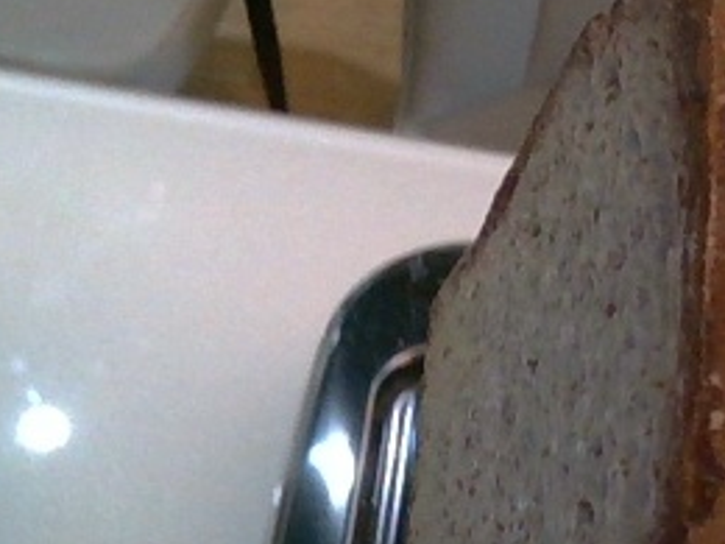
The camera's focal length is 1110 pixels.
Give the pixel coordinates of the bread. x=690, y=422
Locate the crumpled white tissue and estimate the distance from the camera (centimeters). Not in this picture.
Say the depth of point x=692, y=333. 6.9 cm.
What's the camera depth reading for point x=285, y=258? 52.9 cm.
